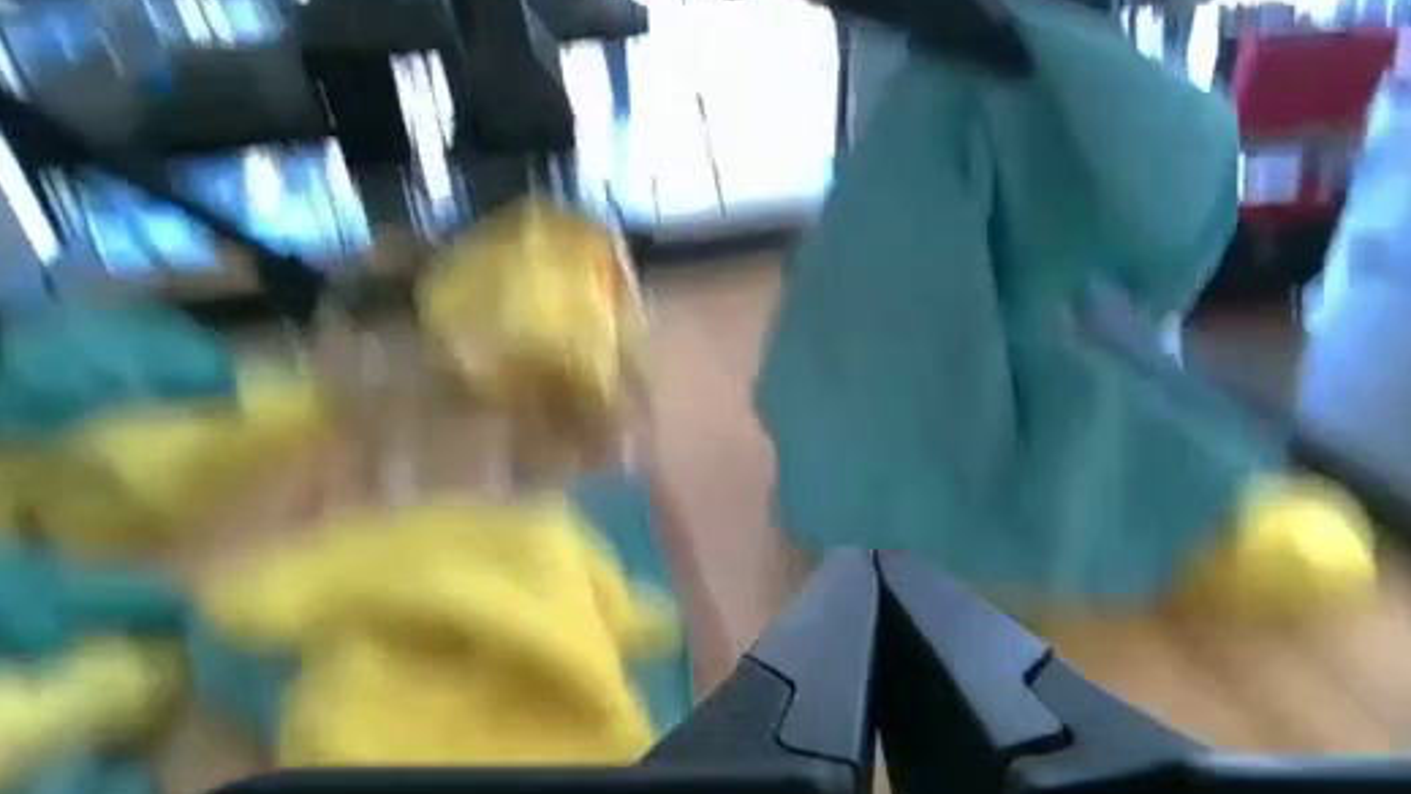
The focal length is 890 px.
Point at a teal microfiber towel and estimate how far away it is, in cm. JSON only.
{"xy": [988, 447], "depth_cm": 37.9}
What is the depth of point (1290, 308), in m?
2.671
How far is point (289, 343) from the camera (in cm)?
62.3
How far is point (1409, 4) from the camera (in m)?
3.187
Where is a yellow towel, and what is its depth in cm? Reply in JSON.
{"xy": [458, 610], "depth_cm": 29.6}
